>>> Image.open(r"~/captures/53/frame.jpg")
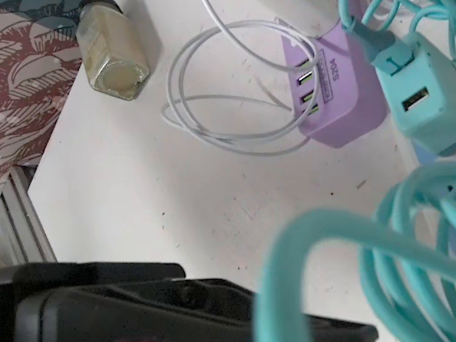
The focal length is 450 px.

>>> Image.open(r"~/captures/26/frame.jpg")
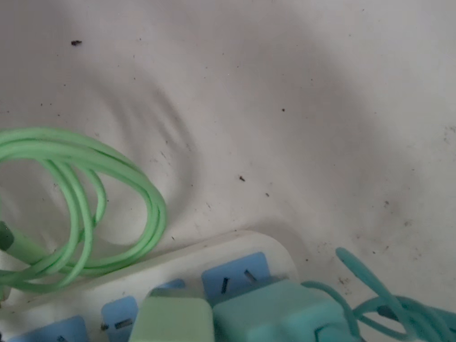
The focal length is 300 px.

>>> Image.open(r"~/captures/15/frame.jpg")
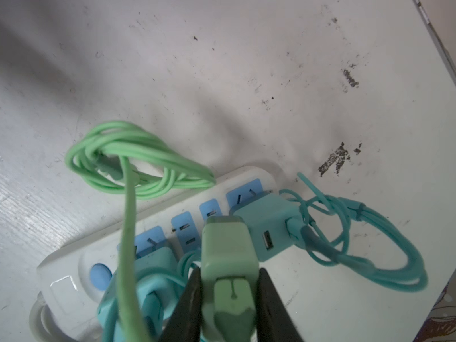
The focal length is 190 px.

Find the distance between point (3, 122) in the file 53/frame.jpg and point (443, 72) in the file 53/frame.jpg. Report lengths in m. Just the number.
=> 0.639
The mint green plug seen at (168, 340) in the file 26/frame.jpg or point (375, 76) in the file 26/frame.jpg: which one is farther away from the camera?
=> point (375, 76) in the file 26/frame.jpg
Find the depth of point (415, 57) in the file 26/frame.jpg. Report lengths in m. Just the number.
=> 0.227
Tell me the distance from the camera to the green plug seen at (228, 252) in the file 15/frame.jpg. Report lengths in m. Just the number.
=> 0.084
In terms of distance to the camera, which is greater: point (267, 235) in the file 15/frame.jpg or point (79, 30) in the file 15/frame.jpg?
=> point (79, 30) in the file 15/frame.jpg
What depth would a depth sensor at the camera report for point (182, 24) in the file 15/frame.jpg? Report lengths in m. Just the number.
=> 0.170
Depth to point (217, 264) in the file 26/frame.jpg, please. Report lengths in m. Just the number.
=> 0.141
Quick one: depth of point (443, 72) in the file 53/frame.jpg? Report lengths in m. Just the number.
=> 0.177
